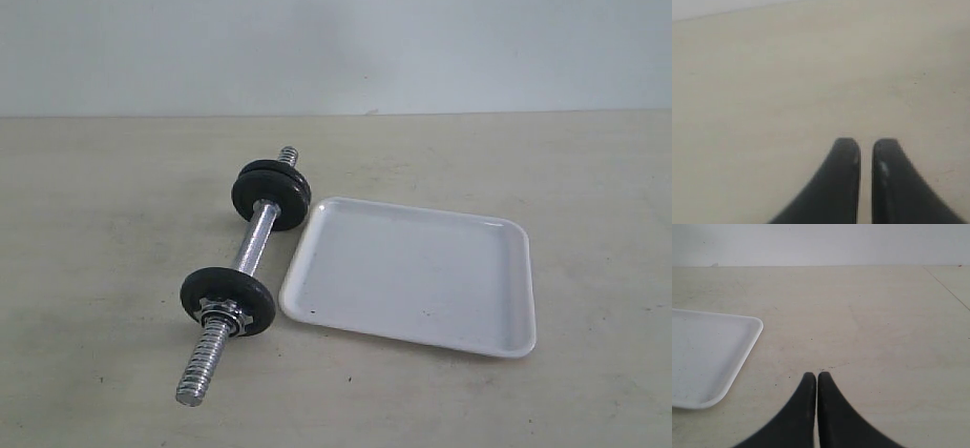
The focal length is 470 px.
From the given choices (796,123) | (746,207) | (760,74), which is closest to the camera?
(746,207)

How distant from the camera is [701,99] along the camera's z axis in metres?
0.520

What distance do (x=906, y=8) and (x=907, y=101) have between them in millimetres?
195

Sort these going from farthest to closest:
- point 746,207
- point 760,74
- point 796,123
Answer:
1. point 760,74
2. point 796,123
3. point 746,207

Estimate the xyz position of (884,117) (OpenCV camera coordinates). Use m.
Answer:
(0.056, 0.005, 0.420)

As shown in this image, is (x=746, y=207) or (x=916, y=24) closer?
(x=746, y=207)

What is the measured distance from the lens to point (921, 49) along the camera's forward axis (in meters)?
0.495

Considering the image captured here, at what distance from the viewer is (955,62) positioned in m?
0.463

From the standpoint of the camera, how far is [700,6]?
0.675 metres

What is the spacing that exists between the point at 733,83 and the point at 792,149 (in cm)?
14.6

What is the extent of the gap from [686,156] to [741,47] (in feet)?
0.621

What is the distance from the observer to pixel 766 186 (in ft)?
1.283

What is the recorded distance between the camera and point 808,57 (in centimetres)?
53.8

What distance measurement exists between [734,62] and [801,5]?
5.71 inches

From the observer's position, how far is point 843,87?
0.475m

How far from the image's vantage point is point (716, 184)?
0.408 metres

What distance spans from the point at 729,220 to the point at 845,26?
0.958ft

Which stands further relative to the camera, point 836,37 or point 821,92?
point 836,37

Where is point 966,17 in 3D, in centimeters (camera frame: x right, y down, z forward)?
(16.7, -10.8, 52.7)

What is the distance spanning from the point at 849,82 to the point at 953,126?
127 millimetres

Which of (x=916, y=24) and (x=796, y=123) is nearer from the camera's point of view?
(x=796, y=123)

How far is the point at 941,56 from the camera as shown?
47.6 cm

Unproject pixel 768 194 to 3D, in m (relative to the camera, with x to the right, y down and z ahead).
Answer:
(-0.040, 0.063, 0.384)
